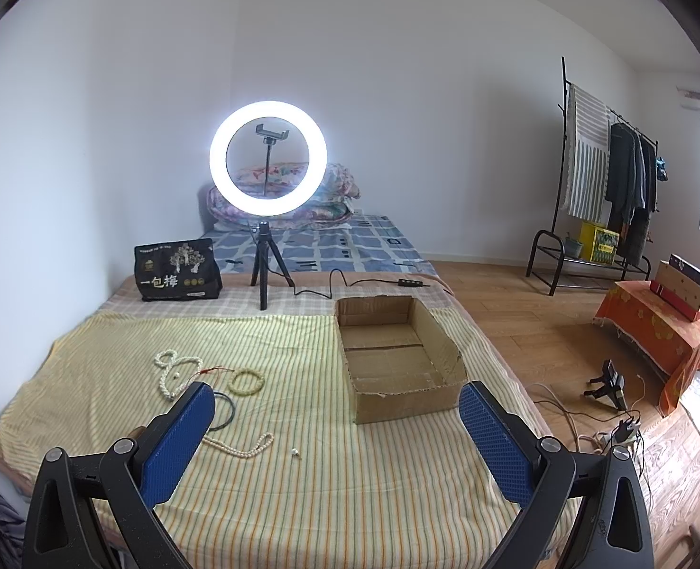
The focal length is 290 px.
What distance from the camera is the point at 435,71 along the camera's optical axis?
58.96 inches

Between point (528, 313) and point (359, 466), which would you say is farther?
point (528, 313)

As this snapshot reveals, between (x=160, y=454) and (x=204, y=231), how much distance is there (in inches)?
60.06

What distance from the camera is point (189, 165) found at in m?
1.125

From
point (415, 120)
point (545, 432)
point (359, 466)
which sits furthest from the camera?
point (415, 120)

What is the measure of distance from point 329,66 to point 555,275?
1.959 m

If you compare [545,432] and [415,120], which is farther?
[415,120]

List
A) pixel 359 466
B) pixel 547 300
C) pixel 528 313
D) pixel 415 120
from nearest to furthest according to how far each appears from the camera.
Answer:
pixel 359 466 < pixel 528 313 < pixel 547 300 < pixel 415 120

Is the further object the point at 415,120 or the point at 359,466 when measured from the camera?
the point at 415,120

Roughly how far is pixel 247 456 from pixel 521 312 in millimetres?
1508

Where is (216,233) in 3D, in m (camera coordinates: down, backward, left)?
(-0.267, -1.353, 0.673)

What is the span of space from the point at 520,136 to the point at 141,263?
2.326 metres

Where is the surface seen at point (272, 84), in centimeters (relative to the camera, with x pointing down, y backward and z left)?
(-127.7, -149.2, 46.9)

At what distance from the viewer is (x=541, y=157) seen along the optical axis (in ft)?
5.681

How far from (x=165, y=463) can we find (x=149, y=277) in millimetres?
737

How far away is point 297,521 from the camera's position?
0.752ft

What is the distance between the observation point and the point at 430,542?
0.207 m

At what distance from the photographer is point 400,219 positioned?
1931 millimetres

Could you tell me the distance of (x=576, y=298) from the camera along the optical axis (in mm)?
1582

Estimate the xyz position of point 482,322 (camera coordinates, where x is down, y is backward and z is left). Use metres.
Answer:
(0.173, -1.286, -0.631)

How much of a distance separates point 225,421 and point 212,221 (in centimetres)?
130.9

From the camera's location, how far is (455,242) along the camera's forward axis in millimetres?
2014

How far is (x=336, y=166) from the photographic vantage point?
1.331m
